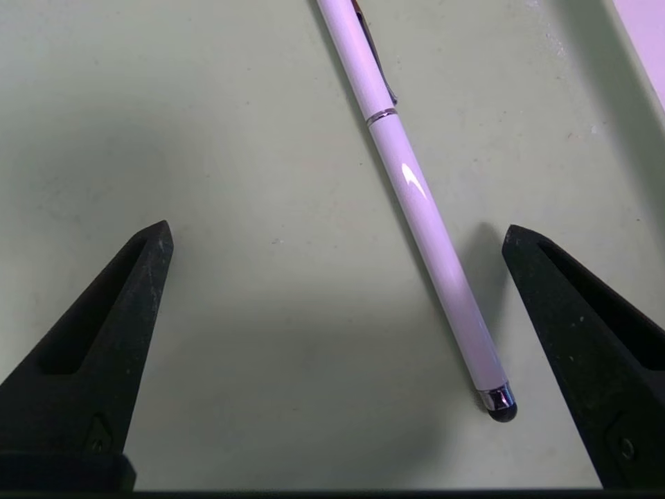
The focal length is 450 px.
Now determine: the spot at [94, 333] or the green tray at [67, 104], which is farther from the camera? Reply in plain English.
Of the spot at [94, 333] and the green tray at [67, 104], the more distant from the viewpoint is the green tray at [67, 104].
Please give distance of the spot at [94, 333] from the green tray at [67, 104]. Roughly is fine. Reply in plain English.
The green tray at [67, 104] lies at a distance from the spot at [94, 333] of about 9 cm.
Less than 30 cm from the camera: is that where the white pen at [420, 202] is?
yes
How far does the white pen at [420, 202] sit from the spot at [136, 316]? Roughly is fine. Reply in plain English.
As the crow flies, the spot at [136, 316] to the white pen at [420, 202] is 8 cm.
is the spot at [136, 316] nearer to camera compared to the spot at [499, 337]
yes
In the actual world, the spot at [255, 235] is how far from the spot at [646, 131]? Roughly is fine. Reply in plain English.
A straight line from the spot at [255, 235] to the spot at [646, 131] would be 12 cm long.
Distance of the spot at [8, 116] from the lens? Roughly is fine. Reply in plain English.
The distance from the camera to the spot at [8, 116] comes out to 13 cm.
